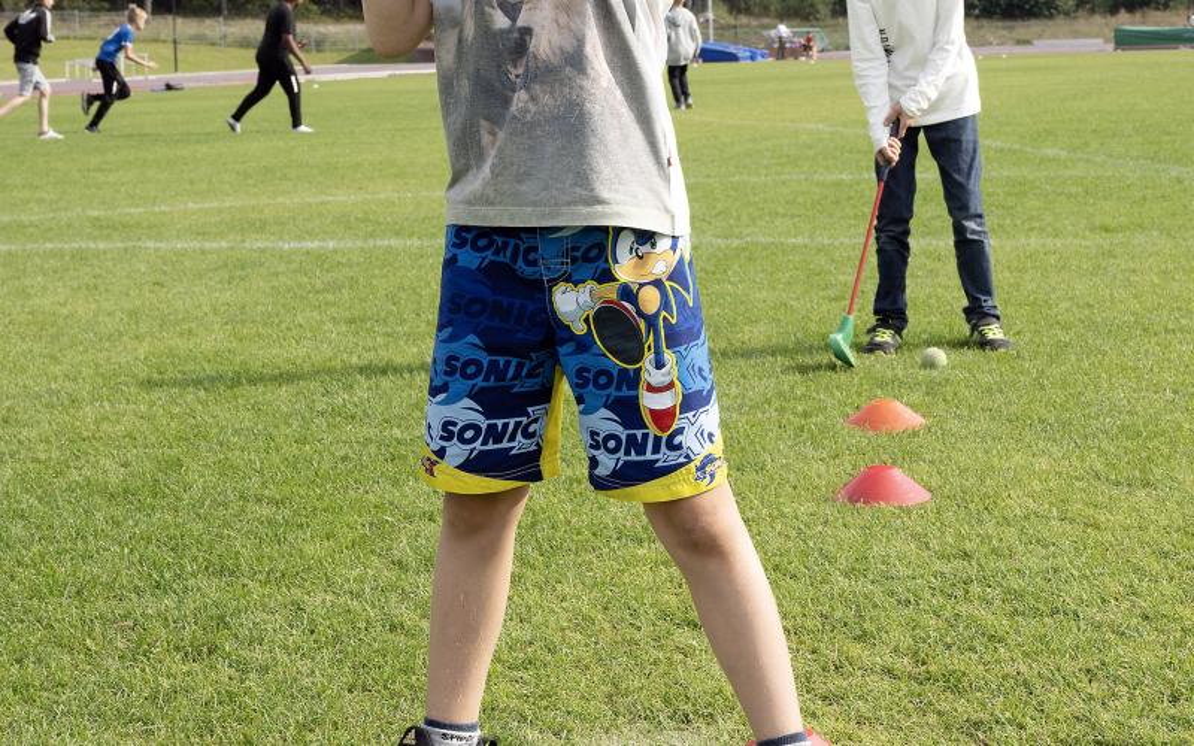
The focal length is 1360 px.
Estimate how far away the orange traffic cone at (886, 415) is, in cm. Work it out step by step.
Opposite edges: (846, 420), (925, 422)
Actual size ≈ 27.5 cm
Size in pixels = √((925 − 846)² + (422 − 420)²) = 79 px
Distance = focal length × actual size ÷ size in pixels = 1360 × 27.5 ÷ 79 = 473.4 cm
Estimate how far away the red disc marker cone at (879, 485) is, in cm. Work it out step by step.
Opposite edges: (839, 493), (931, 497)
Actual size ≈ 26.7 cm
Size in pixels = √((931 − 839)² + (497 − 493)²) = 92 px
Distance = focal length × actual size ÷ size in pixels = 1360 × 26.7 ÷ 92 = 394.7 cm
